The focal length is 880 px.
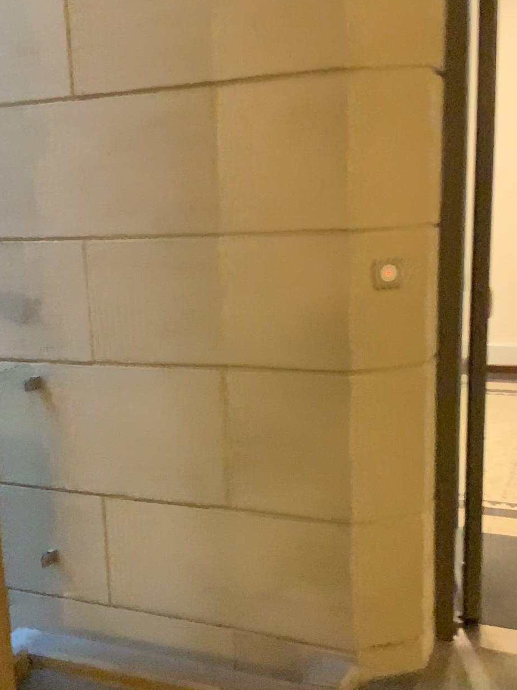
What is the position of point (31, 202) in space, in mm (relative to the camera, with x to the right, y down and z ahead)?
(-695, -437, 2692)

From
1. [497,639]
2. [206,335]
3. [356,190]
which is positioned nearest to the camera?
[356,190]

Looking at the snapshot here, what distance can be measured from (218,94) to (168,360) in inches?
30.2

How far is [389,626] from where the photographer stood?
8.58ft

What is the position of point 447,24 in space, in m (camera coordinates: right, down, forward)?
(0.50, -0.86, 2.45)

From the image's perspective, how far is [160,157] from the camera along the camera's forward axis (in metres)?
2.50

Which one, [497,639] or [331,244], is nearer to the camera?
[331,244]

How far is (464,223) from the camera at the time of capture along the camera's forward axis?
8.42 feet

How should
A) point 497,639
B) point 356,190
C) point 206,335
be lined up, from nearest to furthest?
1. point 356,190
2. point 206,335
3. point 497,639

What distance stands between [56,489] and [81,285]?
693 millimetres

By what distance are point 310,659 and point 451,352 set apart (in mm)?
1001

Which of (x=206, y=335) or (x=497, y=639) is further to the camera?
(x=497, y=639)

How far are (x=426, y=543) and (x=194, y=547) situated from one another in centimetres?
71

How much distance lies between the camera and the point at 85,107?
256cm

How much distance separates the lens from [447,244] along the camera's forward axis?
101 inches

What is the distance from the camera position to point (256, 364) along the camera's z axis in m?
2.52

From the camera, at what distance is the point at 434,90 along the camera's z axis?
2.42 m

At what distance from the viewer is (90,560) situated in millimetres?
2868

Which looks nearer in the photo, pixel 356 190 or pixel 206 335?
pixel 356 190

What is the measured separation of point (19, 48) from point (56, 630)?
1872mm

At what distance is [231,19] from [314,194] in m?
0.50

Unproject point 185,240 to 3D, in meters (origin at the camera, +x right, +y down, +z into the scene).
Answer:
(-0.21, -0.30, 2.52)

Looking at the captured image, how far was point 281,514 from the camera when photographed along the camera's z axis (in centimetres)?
257
